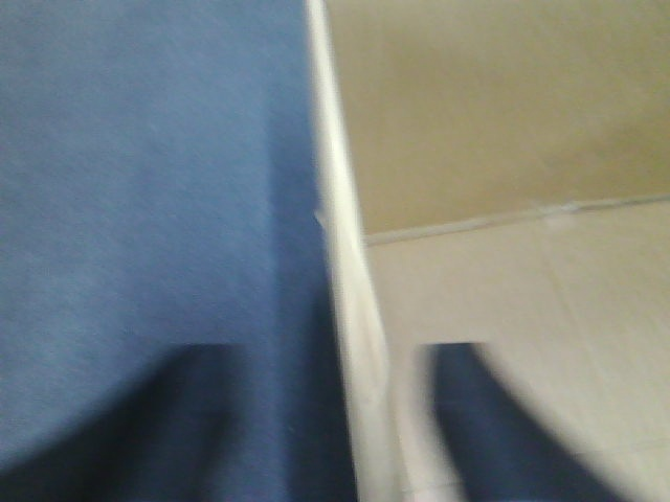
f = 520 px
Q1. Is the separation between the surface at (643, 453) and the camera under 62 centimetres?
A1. Yes.

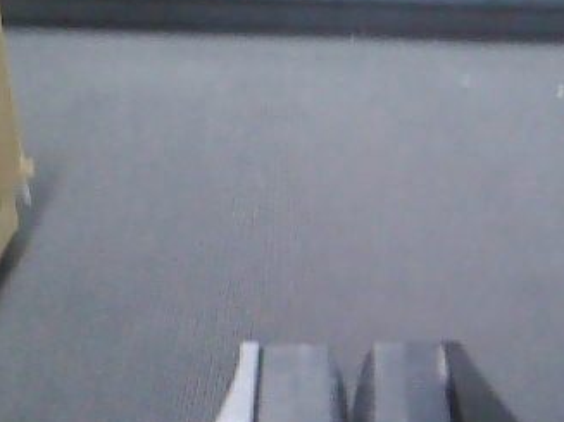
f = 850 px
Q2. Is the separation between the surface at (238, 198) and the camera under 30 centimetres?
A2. No.

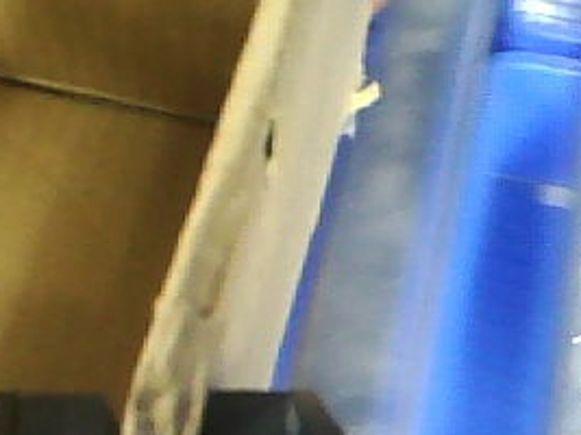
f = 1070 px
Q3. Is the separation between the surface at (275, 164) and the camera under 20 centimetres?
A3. Yes.

